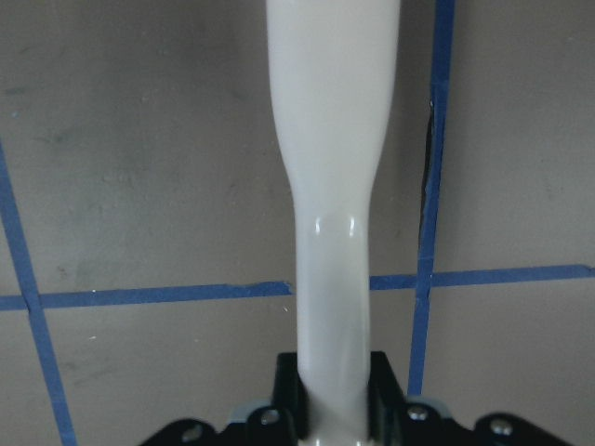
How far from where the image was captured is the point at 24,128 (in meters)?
0.224

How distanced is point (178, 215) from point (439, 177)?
0.492 ft

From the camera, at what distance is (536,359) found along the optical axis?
0.296 meters

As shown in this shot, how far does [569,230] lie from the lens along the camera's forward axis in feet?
0.867

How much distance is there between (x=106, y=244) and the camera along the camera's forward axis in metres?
0.248

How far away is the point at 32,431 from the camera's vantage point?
29.0 centimetres

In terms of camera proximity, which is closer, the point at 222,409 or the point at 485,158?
the point at 485,158

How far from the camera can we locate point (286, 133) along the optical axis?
0.138m

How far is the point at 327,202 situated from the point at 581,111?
0.188 metres

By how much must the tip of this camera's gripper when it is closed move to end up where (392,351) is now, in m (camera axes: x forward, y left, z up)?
(0.126, -0.049, -0.028)

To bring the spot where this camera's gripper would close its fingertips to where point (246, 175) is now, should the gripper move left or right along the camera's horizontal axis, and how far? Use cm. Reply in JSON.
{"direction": "left", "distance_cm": 4.2}

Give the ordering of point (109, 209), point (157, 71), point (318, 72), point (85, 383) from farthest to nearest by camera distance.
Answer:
point (85, 383) → point (109, 209) → point (157, 71) → point (318, 72)

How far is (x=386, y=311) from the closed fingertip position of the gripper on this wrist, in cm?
12.3

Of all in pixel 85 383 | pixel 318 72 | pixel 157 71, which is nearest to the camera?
pixel 318 72

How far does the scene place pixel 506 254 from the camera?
26.7 centimetres

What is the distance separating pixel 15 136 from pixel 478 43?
247 millimetres

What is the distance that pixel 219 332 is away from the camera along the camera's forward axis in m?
0.273

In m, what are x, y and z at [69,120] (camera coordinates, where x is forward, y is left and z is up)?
(0.224, 0.122, 0.052)

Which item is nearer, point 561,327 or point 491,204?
point 491,204

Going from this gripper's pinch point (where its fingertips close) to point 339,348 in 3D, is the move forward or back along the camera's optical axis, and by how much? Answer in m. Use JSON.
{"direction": "back", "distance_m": 0.024}

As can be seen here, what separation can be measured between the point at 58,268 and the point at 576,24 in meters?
0.316

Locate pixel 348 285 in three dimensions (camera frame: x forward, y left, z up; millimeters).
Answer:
(137, -14, -21)

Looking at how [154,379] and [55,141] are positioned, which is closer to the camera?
[55,141]

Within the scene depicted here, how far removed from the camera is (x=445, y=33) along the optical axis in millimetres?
219

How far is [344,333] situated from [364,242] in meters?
0.030

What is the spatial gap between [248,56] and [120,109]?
7.2cm

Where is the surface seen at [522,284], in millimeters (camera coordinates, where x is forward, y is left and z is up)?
(275, -140, -41)
